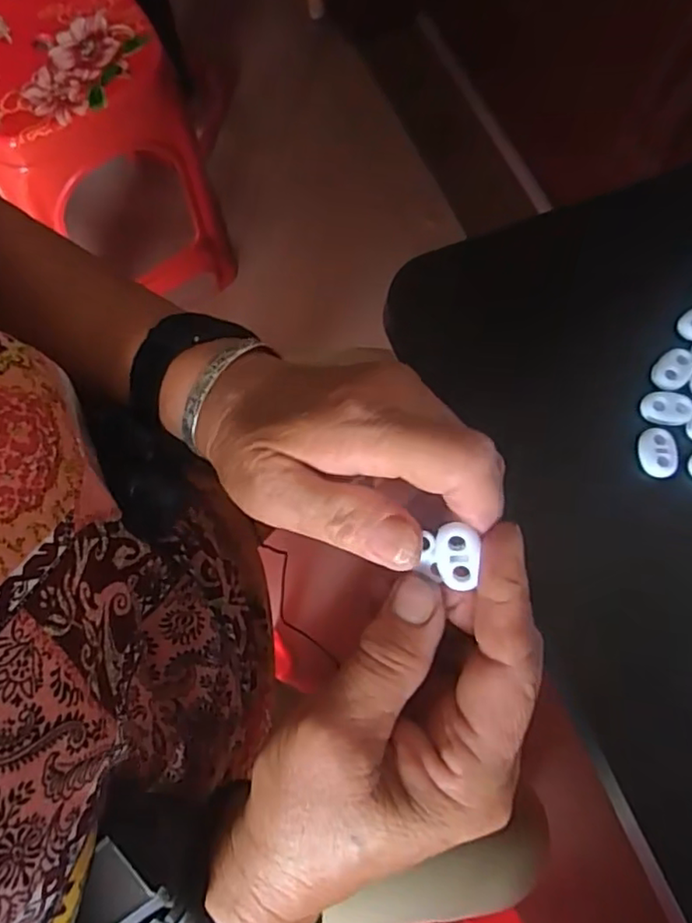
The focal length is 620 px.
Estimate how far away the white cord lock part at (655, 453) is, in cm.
28.0
